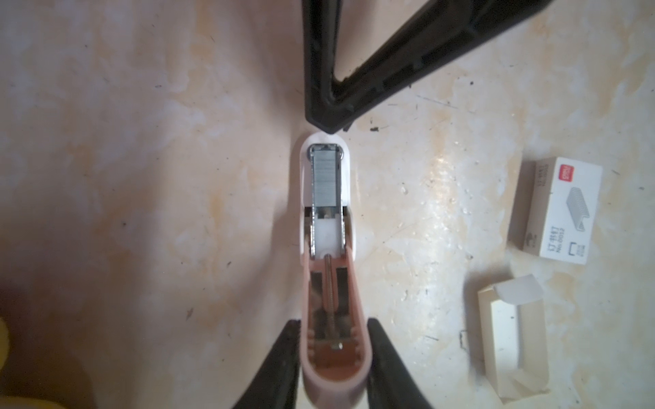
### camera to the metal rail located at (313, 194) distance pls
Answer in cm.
Around 11.7 cm

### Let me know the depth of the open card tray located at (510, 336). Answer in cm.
Around 14.8 cm

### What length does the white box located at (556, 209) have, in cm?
Around 5.4 cm

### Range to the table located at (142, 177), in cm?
Around 12.5 cm

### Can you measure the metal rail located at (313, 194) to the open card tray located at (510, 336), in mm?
Around 153 mm

